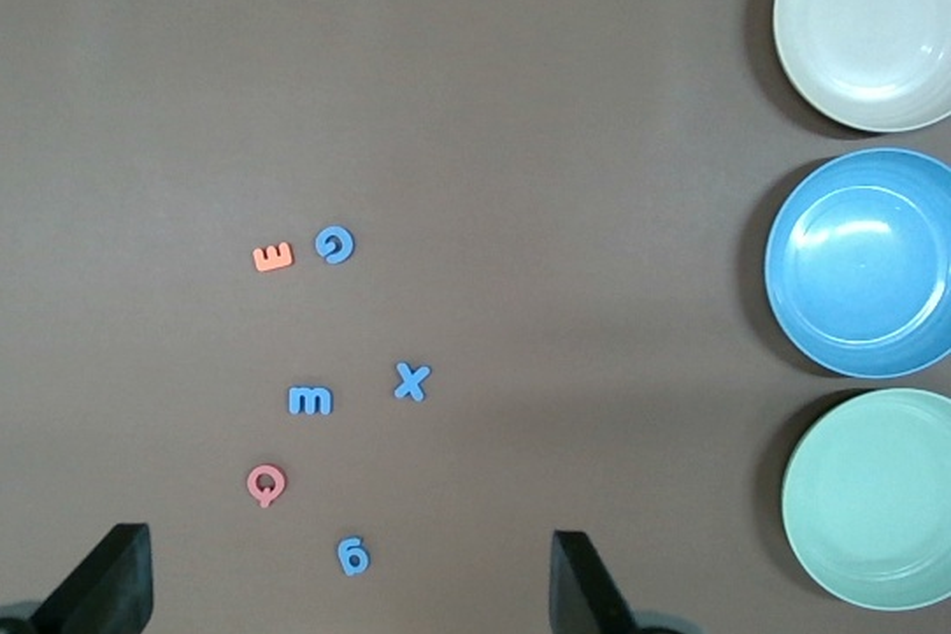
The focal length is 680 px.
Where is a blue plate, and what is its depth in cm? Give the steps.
Pixel: (855, 259)
Edges: (858, 151), (858, 376)
Size in pixels = 376 - 151 = 225 px
Actual size ≈ 19.4 cm
Distance = focal length × actual size / size in pixels = 680 × 19.4 / 225 = 58.6 cm
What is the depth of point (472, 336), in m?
0.609
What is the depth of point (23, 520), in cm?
62.1
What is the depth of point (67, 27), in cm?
59.5
